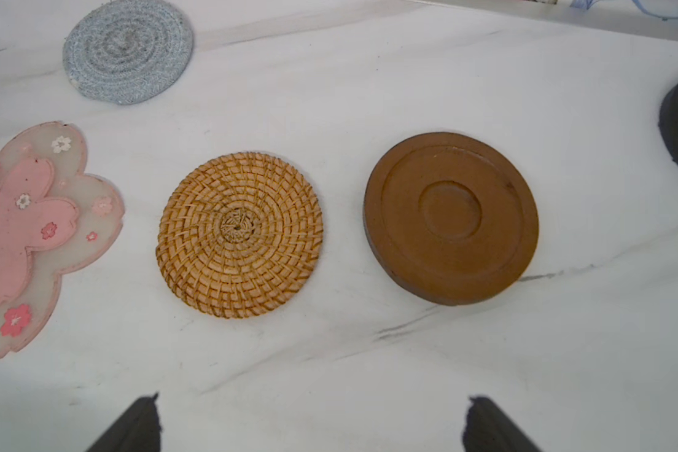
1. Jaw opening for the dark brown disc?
11.1 cm.
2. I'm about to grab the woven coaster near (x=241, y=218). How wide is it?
10.8 cm.
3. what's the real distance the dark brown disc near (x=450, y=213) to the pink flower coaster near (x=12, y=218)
29.5 cm.
